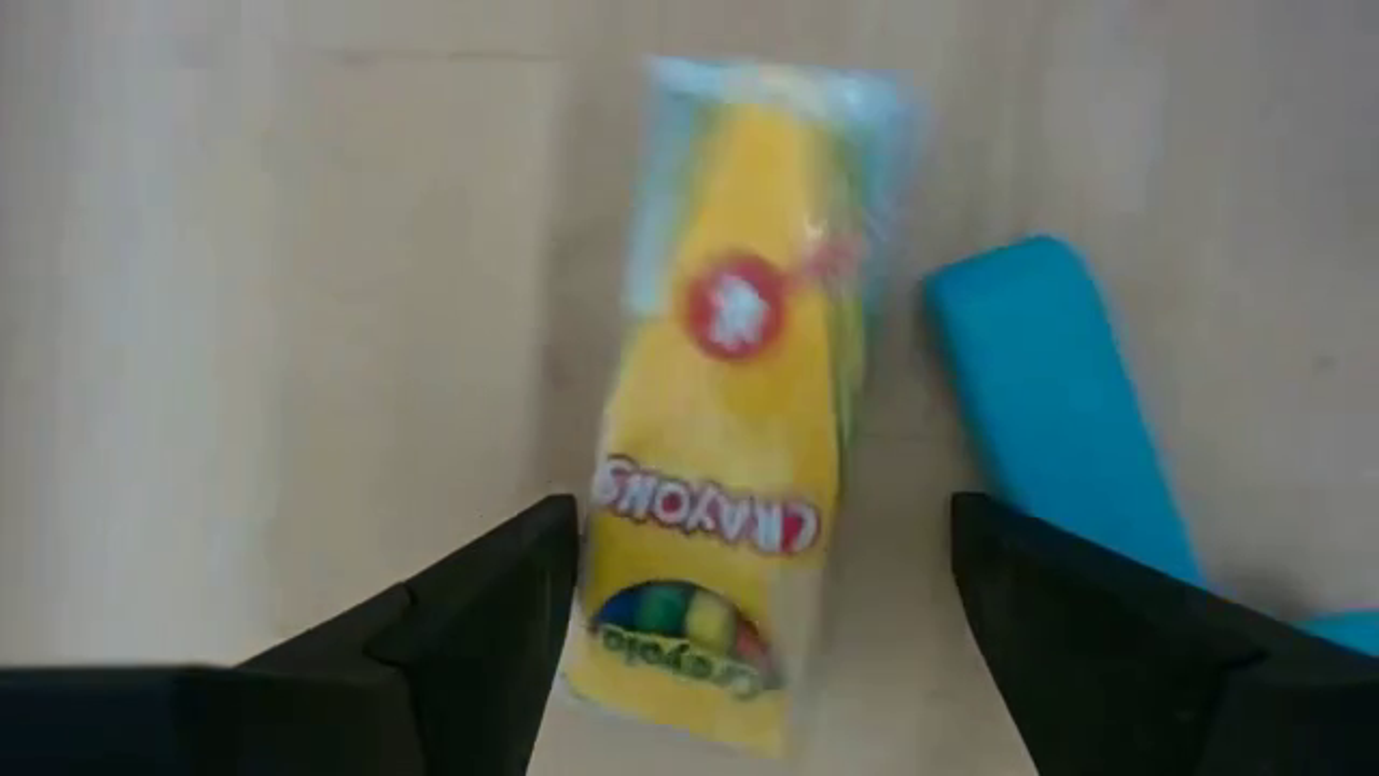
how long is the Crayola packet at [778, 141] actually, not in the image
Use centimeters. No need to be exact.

Estimated 9 centimetres.

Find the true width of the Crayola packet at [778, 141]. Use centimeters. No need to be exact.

Approximately 3 centimetres.

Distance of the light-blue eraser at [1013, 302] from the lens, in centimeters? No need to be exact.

The depth is 9 centimetres.

